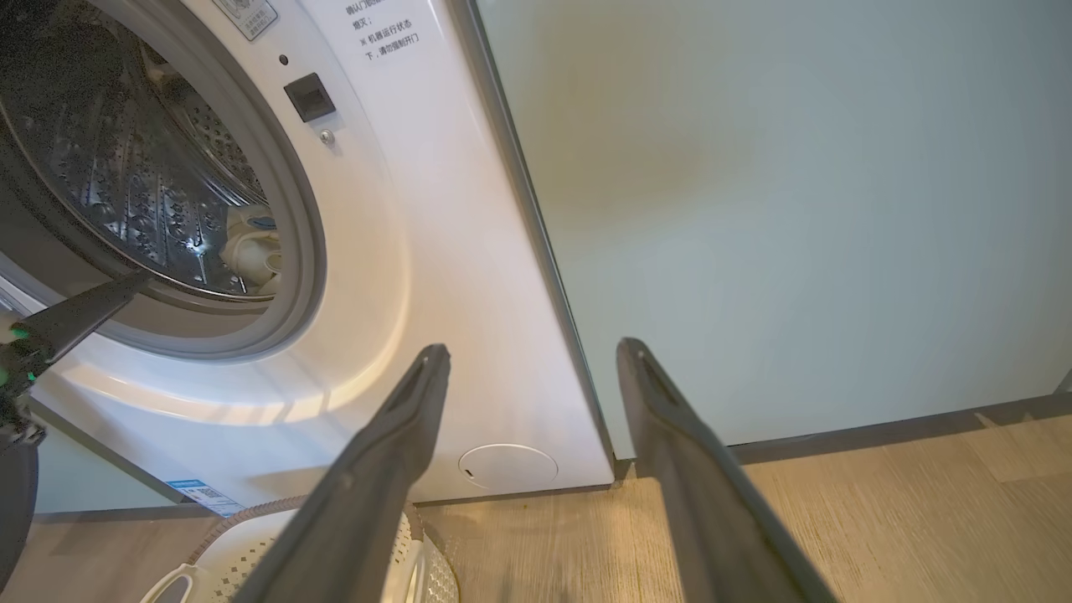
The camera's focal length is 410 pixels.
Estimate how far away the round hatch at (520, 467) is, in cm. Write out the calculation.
True span: about 11.3 cm
Edge pixels: (459, 467), (557, 467)
Span in pixels = 557 - 459 = 98 px
Distance = focal length * true span / span in pixels = 410 * 11.3 / 98 = 47.3 cm
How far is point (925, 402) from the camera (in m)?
0.37
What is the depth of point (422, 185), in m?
0.26
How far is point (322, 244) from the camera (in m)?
0.32
